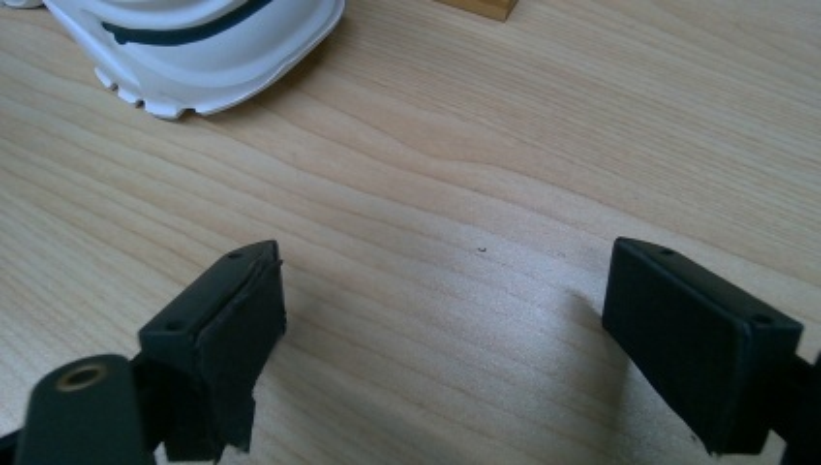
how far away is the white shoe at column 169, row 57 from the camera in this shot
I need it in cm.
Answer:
Roughly 11.3 centimetres from the viewpoint.
